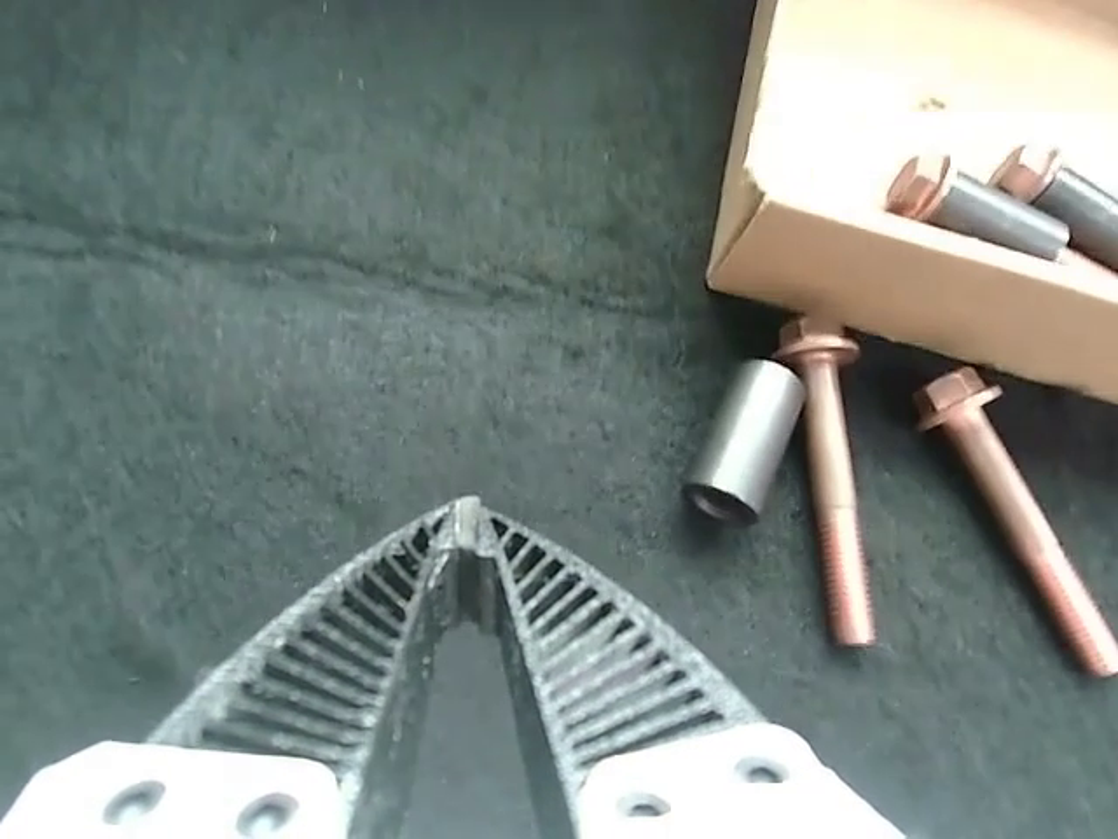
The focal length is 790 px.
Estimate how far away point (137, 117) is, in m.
0.21
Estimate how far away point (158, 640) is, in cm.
16.1
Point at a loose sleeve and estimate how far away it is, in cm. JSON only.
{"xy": [746, 443], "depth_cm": 17.6}
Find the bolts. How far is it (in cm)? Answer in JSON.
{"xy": [837, 492], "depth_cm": 18.2}
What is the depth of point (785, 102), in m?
0.22
